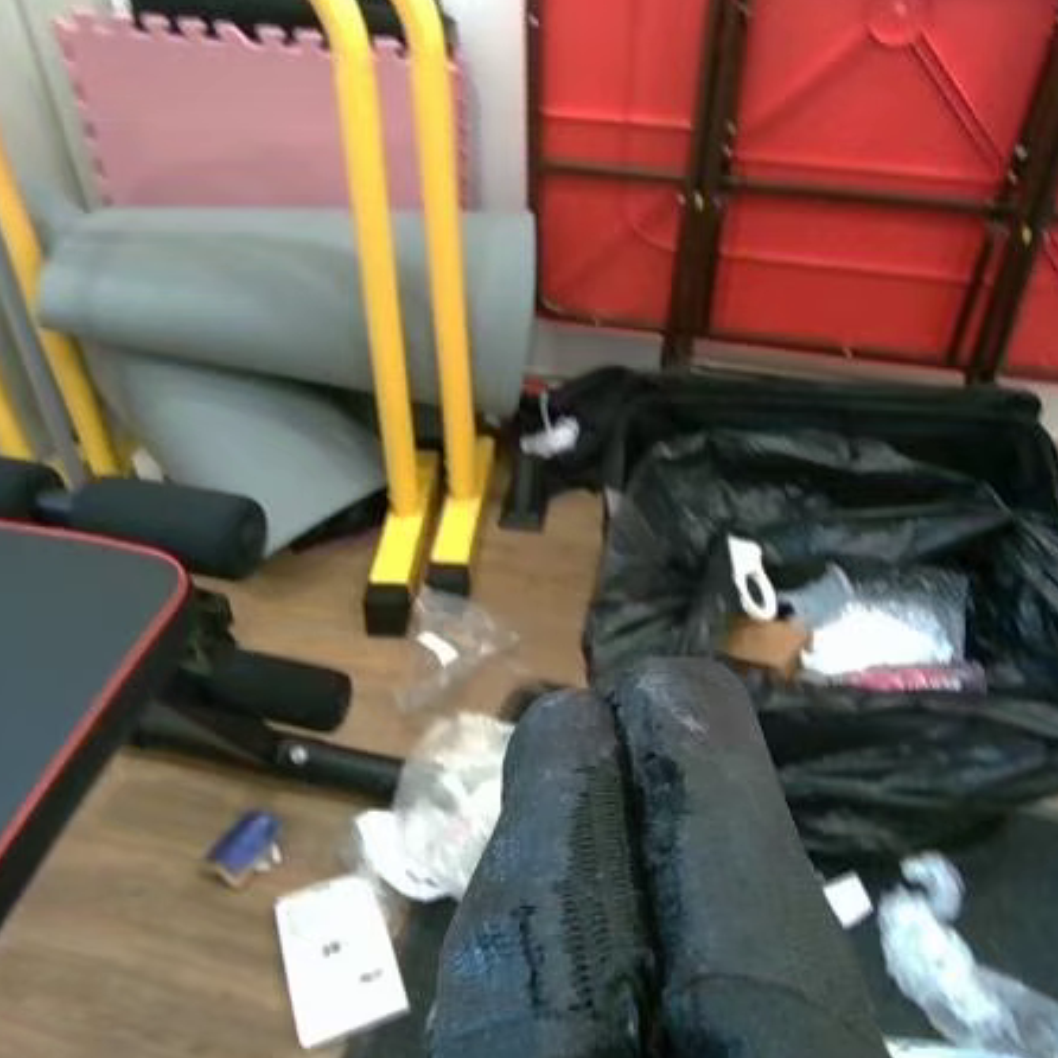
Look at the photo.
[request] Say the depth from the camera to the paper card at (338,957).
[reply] Around 88.2cm.
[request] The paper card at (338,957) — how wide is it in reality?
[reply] Around 10.0cm across.
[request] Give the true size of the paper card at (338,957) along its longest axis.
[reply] 14.6cm end to end.
